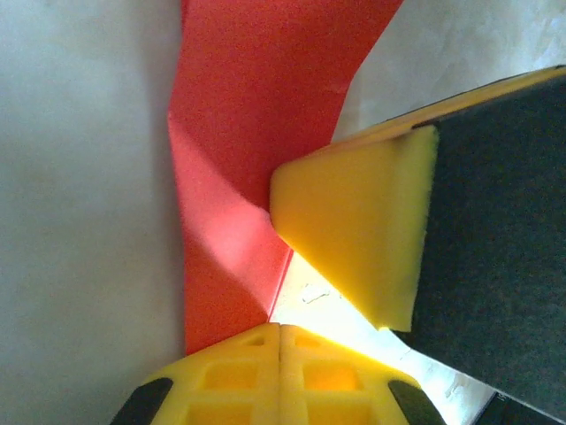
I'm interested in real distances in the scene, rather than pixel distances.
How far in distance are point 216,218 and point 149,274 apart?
0.017 metres

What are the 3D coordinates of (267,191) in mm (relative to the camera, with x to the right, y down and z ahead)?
(-2, -5, 79)

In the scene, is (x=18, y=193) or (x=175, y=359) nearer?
(x=18, y=193)

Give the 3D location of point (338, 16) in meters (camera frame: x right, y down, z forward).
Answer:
(0.014, -0.046, 0.079)

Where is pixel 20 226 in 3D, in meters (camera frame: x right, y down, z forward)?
(-0.039, 0.002, 0.052)

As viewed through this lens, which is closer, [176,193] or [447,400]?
[176,193]

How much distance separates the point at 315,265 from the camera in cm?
6.9

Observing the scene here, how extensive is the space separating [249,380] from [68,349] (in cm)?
3.5

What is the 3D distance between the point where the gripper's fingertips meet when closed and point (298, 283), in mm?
16

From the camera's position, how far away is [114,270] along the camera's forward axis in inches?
2.48

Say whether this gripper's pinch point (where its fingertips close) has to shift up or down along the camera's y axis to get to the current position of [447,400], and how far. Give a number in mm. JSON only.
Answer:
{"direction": "down", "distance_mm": 82}

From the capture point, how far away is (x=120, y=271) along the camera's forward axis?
64 mm

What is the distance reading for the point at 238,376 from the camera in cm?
7.2

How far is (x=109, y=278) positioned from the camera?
0.205ft

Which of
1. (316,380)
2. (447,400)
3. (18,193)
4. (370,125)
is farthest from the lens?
(447,400)

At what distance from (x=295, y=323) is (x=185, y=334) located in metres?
0.036

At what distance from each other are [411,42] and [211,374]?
4.21 inches

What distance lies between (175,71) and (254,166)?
0.024m

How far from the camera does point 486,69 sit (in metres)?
0.143

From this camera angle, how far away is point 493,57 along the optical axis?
0.476 feet

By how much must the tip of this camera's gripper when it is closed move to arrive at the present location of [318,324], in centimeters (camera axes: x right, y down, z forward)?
(1.2, -0.1, 1.4)

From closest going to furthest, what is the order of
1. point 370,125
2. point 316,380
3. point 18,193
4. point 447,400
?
point 18,193, point 316,380, point 370,125, point 447,400

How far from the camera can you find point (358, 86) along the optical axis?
94 millimetres

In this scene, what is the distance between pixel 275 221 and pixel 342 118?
3.6 centimetres

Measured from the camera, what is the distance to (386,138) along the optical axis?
5.2 centimetres

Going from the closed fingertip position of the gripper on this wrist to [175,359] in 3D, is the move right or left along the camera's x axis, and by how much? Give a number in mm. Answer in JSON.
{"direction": "left", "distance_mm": 23}
